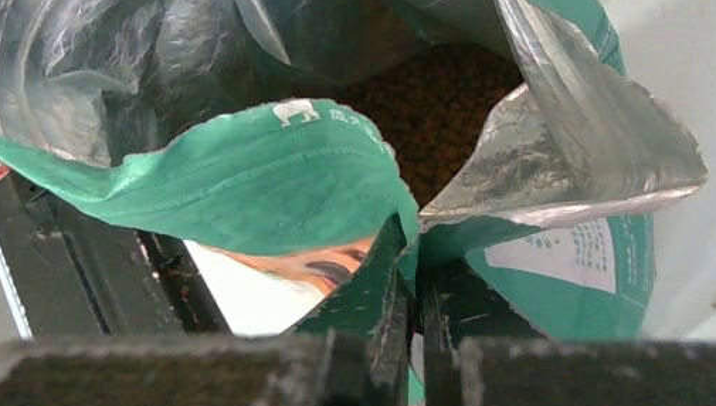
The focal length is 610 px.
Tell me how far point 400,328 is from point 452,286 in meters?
0.02

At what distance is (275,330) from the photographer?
492mm

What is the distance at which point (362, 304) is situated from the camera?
0.298 ft

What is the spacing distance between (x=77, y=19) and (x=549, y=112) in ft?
0.38

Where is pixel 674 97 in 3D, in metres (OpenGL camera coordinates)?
(0.238, 0.079, -0.433)

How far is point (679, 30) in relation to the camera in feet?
1.45

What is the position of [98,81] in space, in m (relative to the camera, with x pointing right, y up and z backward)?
(-0.067, 0.032, -0.163)

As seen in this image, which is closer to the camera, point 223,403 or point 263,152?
point 223,403

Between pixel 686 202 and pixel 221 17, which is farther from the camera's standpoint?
pixel 686 202

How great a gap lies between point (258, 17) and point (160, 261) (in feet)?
1.30

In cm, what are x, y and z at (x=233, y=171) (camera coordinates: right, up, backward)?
(-2.4, 0.6, -12.0)

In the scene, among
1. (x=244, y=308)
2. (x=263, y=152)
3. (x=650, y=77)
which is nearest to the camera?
(x=263, y=152)

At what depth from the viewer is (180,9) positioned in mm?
173

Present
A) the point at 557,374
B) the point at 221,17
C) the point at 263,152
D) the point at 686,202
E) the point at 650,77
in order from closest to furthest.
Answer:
the point at 557,374 < the point at 263,152 < the point at 221,17 < the point at 686,202 < the point at 650,77

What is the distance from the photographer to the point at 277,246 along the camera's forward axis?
0.435 ft

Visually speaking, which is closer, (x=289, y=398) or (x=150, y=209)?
(x=289, y=398)

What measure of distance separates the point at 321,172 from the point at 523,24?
48mm

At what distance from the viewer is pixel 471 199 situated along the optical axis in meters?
0.11

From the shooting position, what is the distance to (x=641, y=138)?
11.1 cm

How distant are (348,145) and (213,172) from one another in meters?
0.03

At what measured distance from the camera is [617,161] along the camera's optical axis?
0.362 feet

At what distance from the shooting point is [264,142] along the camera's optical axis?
0.12 m

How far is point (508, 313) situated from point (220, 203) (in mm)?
63
